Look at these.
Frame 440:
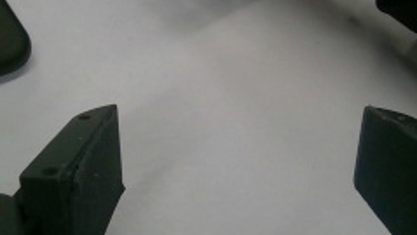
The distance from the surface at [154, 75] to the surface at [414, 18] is 20.1 centimetres.
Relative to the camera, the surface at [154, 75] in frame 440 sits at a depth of 18.6 centimetres.
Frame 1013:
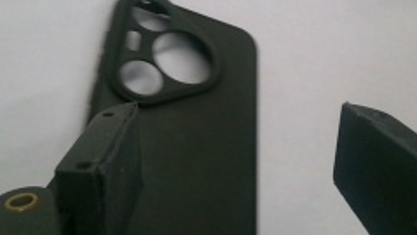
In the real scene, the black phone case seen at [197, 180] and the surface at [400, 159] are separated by 9.3 centimetres, point to point.
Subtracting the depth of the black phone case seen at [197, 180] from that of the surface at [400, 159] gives -7.9 centimetres.
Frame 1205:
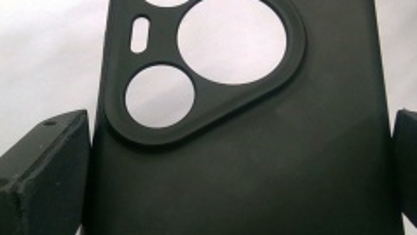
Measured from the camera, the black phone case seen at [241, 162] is 8.8 centimetres away.
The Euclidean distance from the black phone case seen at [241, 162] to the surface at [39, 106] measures 11.2 centimetres.
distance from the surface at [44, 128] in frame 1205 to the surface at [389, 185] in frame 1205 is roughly 8.0 centimetres
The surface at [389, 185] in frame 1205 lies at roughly 8.8 centimetres from the camera.
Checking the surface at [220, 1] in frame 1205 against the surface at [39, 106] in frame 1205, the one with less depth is the surface at [39, 106] in frame 1205.
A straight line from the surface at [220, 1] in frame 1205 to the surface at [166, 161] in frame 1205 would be 15.7 centimetres long.
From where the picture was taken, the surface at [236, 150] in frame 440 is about 18.7 centimetres away.
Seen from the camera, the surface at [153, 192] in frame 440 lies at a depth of 15.7 centimetres.
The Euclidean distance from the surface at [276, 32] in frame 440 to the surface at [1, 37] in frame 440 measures 16.1 centimetres.
